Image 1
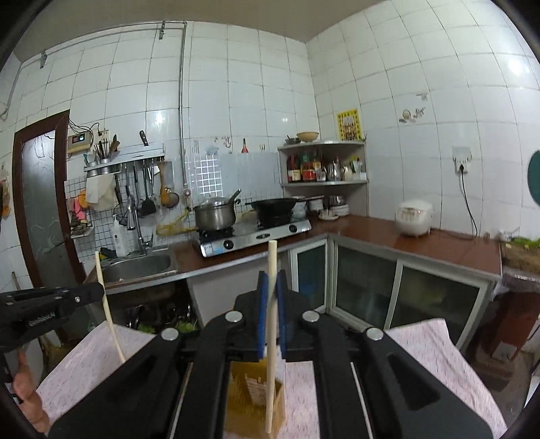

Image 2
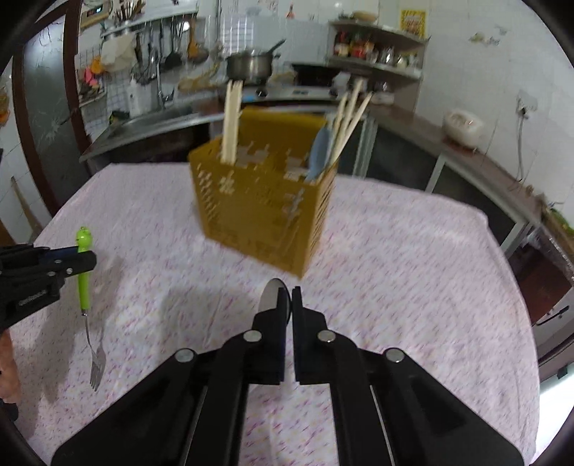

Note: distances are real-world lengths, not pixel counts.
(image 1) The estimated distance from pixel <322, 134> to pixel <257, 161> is 0.79 meters.
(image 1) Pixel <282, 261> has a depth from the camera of 1.26 meters.
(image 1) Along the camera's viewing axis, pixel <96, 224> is 1.07 meters out.
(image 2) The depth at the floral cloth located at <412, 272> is 0.28 meters.
